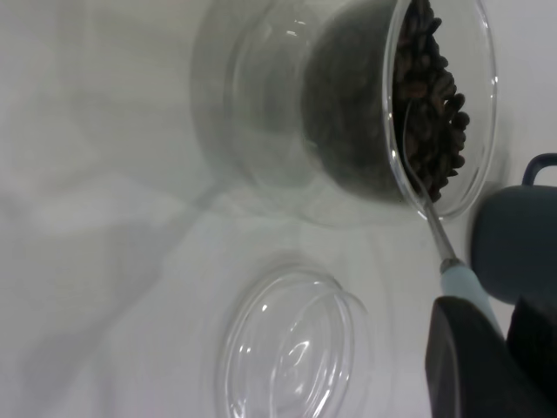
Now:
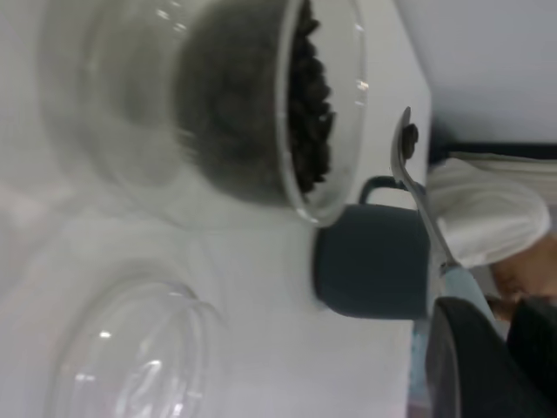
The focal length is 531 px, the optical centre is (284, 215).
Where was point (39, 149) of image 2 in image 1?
[195, 165]
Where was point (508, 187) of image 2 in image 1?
out of view
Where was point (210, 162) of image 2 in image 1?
[335, 166]
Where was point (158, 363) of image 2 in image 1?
[308, 343]
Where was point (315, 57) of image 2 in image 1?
[440, 54]
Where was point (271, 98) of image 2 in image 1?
[381, 109]
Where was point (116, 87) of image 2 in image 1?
[256, 104]
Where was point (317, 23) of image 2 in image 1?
[438, 22]
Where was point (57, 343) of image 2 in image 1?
[218, 324]
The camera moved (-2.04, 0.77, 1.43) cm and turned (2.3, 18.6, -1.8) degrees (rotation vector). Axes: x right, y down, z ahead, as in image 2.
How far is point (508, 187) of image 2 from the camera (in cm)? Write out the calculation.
In image 1: out of view, so can't triangulate
Estimated depth ≈ 108.1 cm
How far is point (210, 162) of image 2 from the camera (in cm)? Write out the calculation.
In image 1: (335, 166)
Lens distortion: small
Without the rotation = (335, 166) rotated by (-2.3, -18.6, 1.8) degrees = (162, 186)
Disparity in x = 162 − 210 = -48 px
Pixels from centre = 162 − 284 = -122 px
Depth = (focal length × move right − pixels from centre × move ahead) ÷ disparity = (531 × (-2.04) − (-122) × 1.43) ÷ (-48) = (-1083.24 − (-174.46)) ÷ (-48) = -908.78 ÷ (-48) = 18.9 cm
